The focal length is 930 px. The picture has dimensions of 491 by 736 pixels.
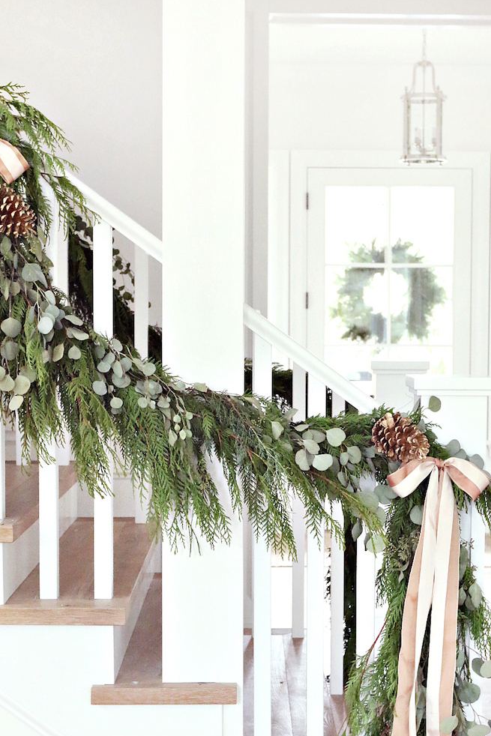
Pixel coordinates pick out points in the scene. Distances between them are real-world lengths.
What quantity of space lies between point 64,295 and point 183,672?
2.67 ft

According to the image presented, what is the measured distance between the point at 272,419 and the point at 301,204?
408cm

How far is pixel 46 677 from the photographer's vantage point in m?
1.91

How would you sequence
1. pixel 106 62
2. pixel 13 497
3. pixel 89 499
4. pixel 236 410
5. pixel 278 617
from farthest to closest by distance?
pixel 278 617 → pixel 106 62 → pixel 89 499 → pixel 13 497 → pixel 236 410

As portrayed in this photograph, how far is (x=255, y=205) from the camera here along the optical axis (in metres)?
3.41

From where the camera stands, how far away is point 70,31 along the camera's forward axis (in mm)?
3398

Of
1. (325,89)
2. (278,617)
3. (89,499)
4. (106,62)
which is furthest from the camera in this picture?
(325,89)

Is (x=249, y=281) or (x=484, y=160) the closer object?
(x=249, y=281)

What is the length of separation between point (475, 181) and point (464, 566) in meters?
4.37

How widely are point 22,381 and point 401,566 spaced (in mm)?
830

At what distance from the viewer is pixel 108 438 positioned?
1825mm

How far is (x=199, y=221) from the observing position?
191cm

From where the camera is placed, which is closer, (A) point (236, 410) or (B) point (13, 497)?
(A) point (236, 410)

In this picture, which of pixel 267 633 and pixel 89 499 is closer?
pixel 267 633

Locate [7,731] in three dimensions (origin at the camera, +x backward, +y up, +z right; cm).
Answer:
(-190, -76, -50)

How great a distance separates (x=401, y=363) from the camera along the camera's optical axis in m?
2.18

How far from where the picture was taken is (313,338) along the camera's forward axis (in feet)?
18.9

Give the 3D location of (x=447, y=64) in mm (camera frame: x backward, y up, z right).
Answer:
(-5760, 1853, 1243)

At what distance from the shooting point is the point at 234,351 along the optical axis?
6.31ft

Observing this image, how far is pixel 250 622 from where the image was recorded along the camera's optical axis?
3.17 metres

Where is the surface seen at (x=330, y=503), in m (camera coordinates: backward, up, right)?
(-1.86, -0.28, 0.17)

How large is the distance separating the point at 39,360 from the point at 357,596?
0.88m

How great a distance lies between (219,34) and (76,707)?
1.40 metres
